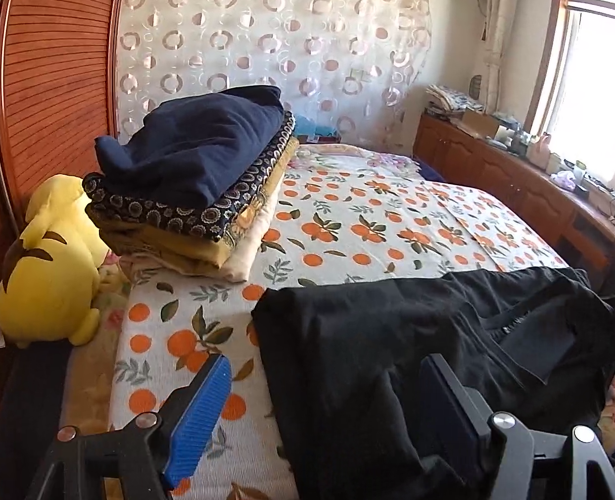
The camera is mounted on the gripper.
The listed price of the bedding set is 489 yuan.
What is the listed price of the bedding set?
489 yuan.
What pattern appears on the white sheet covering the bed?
The white sheet is printed with orange fruits and green leaves.
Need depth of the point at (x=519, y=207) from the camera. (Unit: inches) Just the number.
52.8
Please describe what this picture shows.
The picture shows a bedroom in which a bed holds a stack of folded fabrics and a spread-out black garment, with a yellow plush toy at the left, a wooden cabinet by a window, and two grippers in the foreground.
